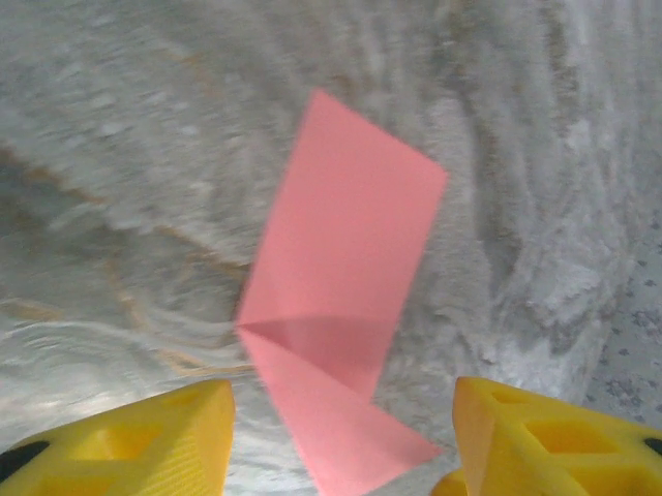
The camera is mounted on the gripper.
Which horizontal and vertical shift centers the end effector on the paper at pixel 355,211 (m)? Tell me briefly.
0.006 m right and 0.007 m up to line up with the paper at pixel 355,211.
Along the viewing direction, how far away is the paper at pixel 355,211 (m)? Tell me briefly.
Close to 0.184 m.
